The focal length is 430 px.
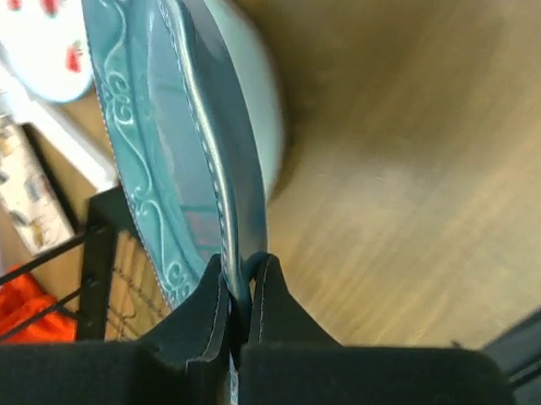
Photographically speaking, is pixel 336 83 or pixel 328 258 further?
pixel 328 258

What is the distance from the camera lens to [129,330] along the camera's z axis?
570 mm

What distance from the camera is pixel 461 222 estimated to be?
0.258m

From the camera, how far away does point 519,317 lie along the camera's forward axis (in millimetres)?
259

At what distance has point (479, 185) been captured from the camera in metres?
0.243

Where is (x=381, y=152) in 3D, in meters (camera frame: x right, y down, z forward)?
(0.070, -0.032, 0.271)

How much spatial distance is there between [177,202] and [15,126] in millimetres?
454

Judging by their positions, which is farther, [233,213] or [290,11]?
[290,11]

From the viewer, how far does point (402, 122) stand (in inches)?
10.06

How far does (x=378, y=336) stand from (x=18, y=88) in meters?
0.472

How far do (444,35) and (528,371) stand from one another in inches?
8.73

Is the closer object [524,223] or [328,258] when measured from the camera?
[524,223]

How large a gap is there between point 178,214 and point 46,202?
0.464 metres

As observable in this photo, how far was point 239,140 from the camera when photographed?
0.399 feet

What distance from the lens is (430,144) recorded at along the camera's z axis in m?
0.251

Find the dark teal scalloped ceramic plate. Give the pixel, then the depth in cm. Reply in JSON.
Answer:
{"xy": [148, 108], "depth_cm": 22.9}

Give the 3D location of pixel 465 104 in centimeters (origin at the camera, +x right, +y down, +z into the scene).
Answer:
(10.4, -5.3, 23.1)

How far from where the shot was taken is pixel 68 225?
57.9 centimetres
